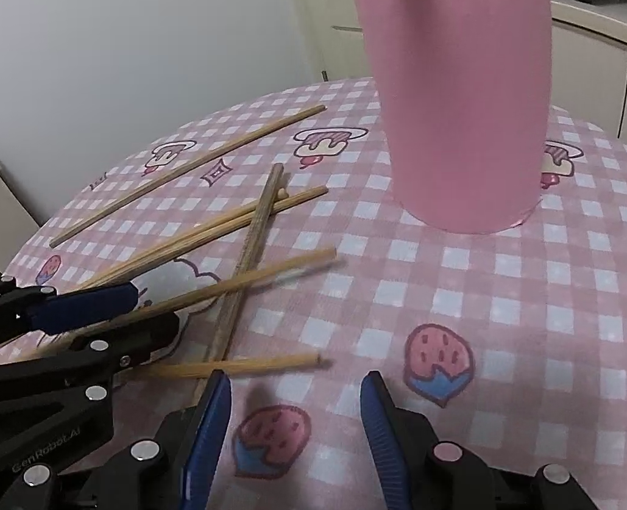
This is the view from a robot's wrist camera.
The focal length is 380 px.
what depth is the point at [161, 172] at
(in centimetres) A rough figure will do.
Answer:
It's roughly 29 centimetres from the lens.
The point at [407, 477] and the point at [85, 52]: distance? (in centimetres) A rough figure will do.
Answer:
Looks like 155 centimetres.
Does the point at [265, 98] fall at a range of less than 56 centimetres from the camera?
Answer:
yes
